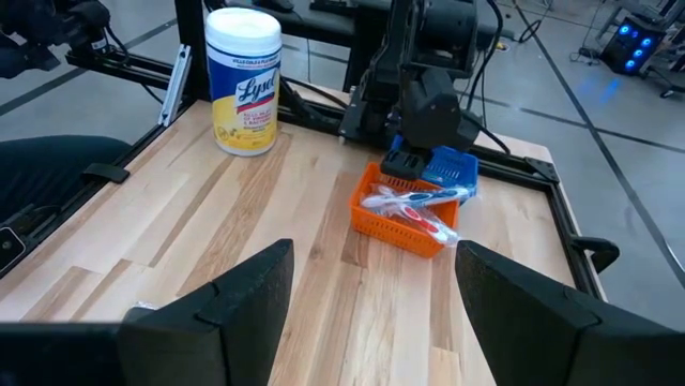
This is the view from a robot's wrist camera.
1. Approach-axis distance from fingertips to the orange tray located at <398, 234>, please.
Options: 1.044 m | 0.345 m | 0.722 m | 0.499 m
0.345 m
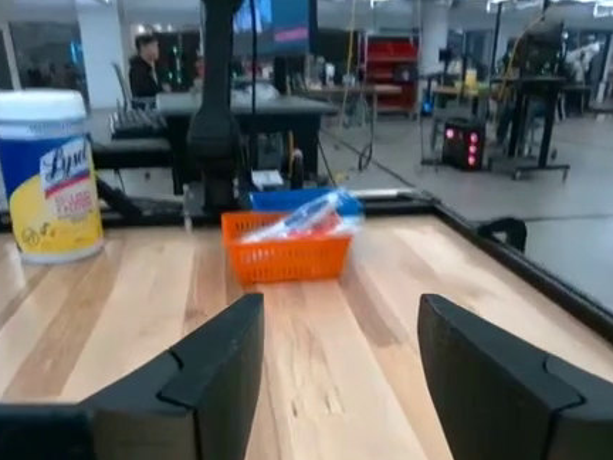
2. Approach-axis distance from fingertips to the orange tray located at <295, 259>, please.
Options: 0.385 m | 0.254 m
0.385 m
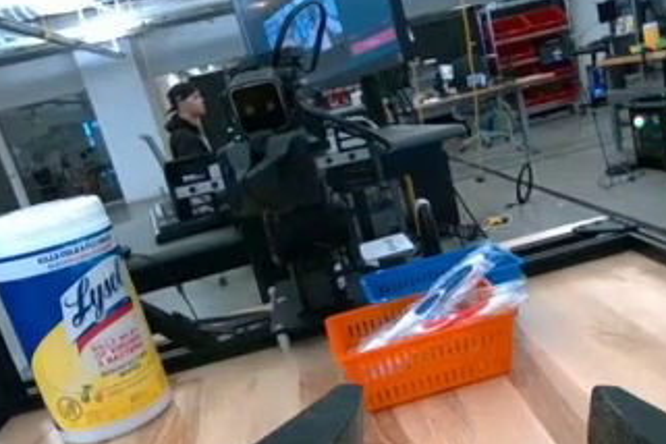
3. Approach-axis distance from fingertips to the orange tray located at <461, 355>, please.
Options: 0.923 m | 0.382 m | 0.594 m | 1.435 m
0.382 m
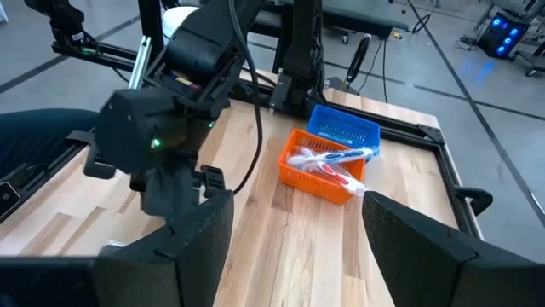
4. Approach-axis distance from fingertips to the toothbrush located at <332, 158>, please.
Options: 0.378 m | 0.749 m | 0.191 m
0.378 m
